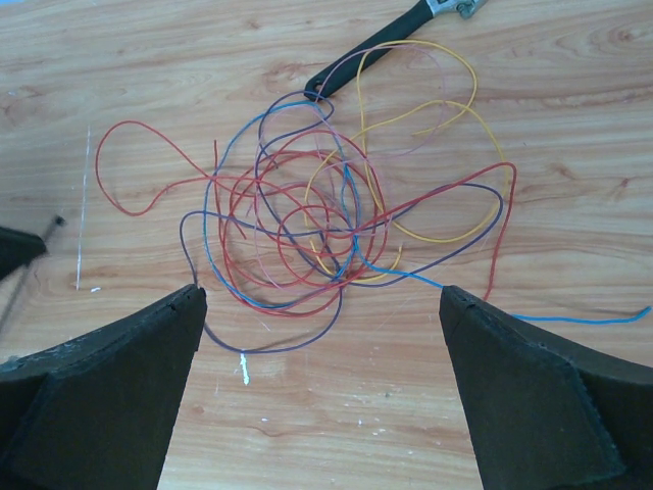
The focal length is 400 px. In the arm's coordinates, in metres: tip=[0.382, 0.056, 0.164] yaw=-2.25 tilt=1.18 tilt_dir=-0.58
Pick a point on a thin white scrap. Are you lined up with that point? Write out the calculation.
Thin white scrap: at (243, 359)
Going straight down, the gripper lands at: (360, 329)
Gap right in the image ≈ -0.090 m
Gap up in the image ≈ -0.022 m
Image right, in the arm's axes = (cos(yaw), sin(yaw)) = (cos(-2.25), sin(-2.25)) = (-0.628, -0.778)
Image up, in the arm's axes = (-sin(yaw), cos(yaw)) = (0.778, -0.628)
Move = gap right × image right + gap up × image up = -0.090 × (-0.628, -0.778) + (-0.022) × (0.778, -0.628) = (0.039, 0.084) m
New position = tip + move = (0.382, 0.056) + (0.039, 0.084) = (0.421, 0.140) m
Length of the move = √(0.039² + 0.084²) = 0.093 m
Lined up (within 0.02 m)? 0.093 ≥ 0.02, so no
